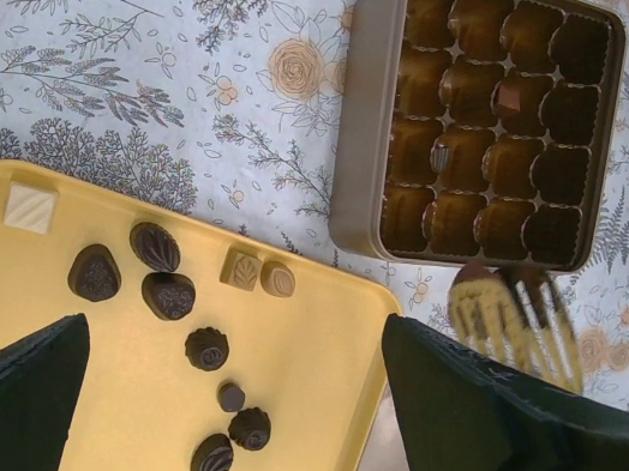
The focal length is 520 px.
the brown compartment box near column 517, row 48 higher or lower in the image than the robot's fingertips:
higher
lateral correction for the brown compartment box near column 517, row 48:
right
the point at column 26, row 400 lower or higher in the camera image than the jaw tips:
lower
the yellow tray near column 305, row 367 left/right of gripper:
right
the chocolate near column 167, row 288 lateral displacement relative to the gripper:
left 4.6 cm
